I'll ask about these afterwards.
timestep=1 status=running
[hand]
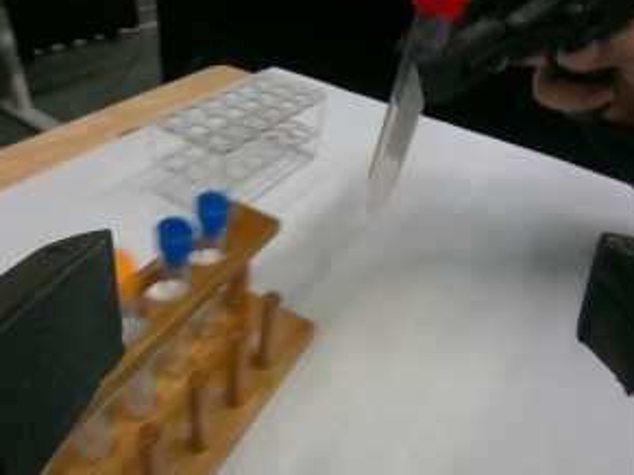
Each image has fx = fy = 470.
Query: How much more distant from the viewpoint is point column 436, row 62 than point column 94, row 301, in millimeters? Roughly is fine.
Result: About 135 millimetres
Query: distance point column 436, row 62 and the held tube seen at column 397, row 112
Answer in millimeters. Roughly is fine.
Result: About 29 millimetres
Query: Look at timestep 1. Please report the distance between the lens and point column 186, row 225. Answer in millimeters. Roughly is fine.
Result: About 204 millimetres
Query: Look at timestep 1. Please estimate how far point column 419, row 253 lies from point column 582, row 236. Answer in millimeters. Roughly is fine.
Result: About 172 millimetres
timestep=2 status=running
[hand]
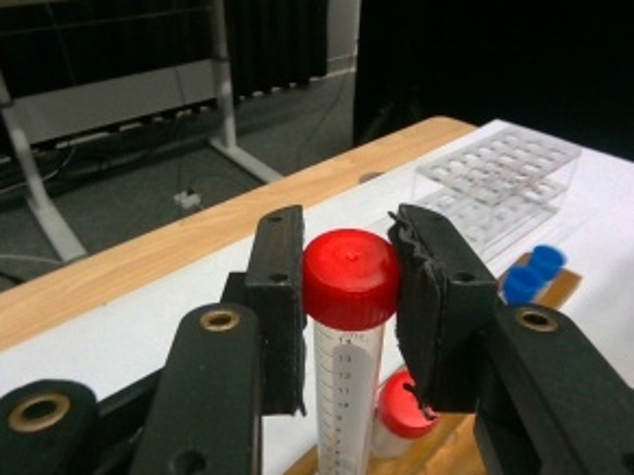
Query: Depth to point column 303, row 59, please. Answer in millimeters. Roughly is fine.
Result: About 2638 millimetres
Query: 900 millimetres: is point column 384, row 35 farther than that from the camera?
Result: Yes
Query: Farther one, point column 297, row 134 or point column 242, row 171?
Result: Point column 297, row 134
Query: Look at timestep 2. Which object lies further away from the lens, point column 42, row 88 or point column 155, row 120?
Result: Point column 155, row 120
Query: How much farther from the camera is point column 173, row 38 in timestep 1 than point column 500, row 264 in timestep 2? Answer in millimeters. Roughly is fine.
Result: 1068 millimetres
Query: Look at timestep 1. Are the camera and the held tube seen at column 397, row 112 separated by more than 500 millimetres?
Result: No
